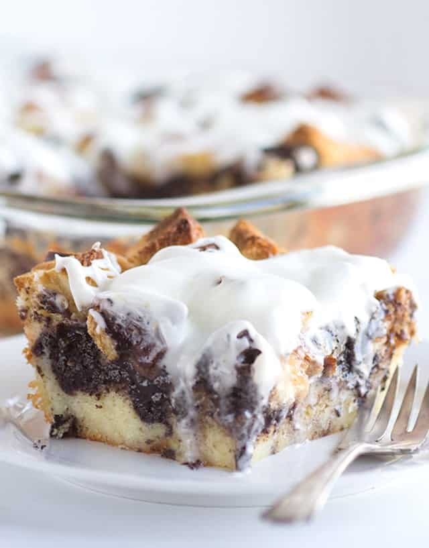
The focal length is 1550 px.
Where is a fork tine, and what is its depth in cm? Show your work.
Position in the image: (405, 407)
Edge pixels: (396, 440), (417, 365)
Size in pixels = √((417 - 396)² + (440 - 365)²) = 78 px
Actual size ≈ 2.0 cm
Distance from the camera = focal length × actual size / size in pixels = 1550 × 2.0 / 78 = 39.7 cm
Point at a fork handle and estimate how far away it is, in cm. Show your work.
Position in the image: (314, 488)
Edge pixels: (274, 520), (366, 444)
Size in pixels = √((366 - 274)² + (520 - 444)²) = 119 px
Actual size ≈ 2.6 cm
Distance from the camera = focal length × actual size / size in pixels = 1550 × 2.6 / 119 = 33.9 cm
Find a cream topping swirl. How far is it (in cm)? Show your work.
Position in the image: (238, 303)
Edge pixels: (74, 298), (409, 287)
Size in pixels = √((409 - 74)² + (298 - 287)²) = 335 px
Actual size ≈ 8.4 cm
Distance from the camera = focal length × actual size / size in pixels = 1550 × 8.4 / 335 = 38.9 cm
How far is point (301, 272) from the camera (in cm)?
40.4
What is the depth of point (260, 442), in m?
0.380
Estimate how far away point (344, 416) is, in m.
0.408
